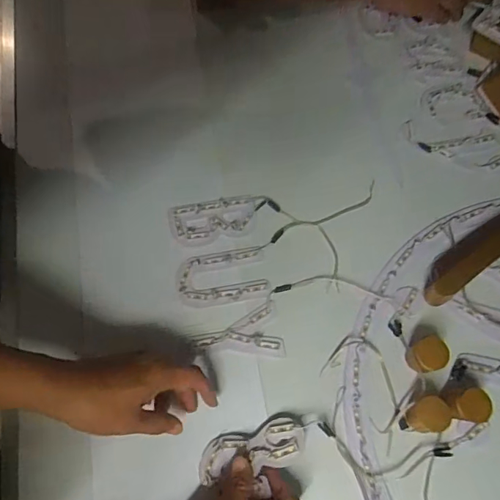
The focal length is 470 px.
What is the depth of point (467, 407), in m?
0.464
